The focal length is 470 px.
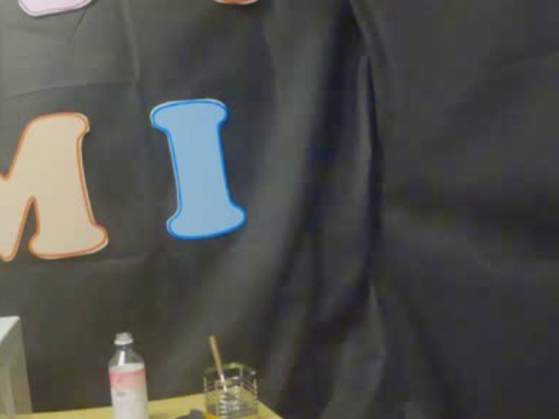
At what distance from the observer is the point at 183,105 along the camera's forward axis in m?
0.917

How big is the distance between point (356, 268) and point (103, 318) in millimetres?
543

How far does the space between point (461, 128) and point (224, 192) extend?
0.504 meters

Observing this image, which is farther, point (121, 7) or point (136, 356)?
point (121, 7)

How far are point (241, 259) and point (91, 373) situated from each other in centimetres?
38.7

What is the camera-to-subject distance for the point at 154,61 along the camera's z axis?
0.909 meters

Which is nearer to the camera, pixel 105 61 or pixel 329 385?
pixel 105 61

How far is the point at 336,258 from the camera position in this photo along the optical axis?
100.0cm

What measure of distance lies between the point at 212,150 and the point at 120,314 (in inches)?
16.07

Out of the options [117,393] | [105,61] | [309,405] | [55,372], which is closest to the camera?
[117,393]

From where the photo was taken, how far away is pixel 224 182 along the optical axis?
92.8 cm

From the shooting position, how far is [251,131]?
0.964 metres

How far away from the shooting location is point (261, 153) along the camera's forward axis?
3.171ft

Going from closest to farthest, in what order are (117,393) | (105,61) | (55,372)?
(117,393), (55,372), (105,61)

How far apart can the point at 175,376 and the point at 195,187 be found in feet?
1.396

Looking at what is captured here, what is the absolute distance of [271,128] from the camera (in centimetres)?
98.0

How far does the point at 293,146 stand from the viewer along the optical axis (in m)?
0.974

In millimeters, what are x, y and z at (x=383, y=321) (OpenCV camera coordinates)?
(254, 270, 1018)

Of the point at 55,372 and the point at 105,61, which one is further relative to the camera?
the point at 105,61

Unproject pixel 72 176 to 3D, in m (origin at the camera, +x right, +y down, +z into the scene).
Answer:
(-0.384, -0.074, 0.813)

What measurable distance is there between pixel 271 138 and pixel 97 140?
1.176 feet

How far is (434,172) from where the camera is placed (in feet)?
2.976

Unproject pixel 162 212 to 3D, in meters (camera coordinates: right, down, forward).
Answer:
(-0.225, 0.006, 0.875)
